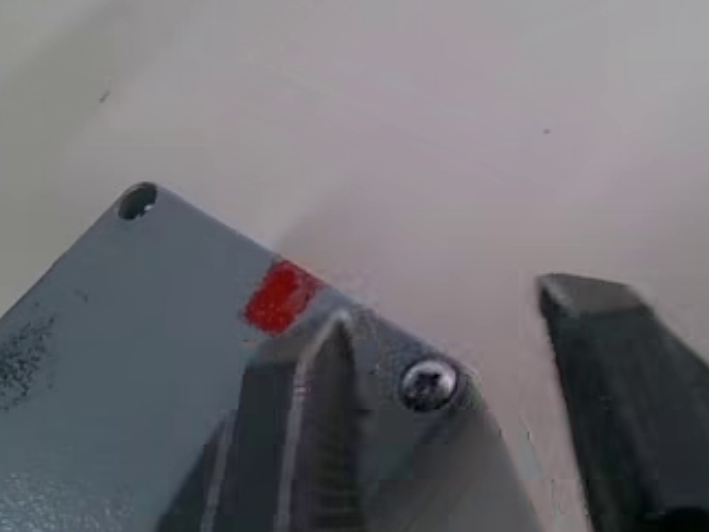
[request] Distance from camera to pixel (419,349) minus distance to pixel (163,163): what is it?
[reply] -118 millimetres
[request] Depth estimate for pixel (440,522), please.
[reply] 113 millimetres
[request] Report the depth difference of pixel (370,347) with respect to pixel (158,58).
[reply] -148 millimetres
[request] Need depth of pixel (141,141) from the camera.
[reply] 236 millimetres
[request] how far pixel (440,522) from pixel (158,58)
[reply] 189 millimetres
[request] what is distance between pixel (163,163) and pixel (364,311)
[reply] 126 millimetres
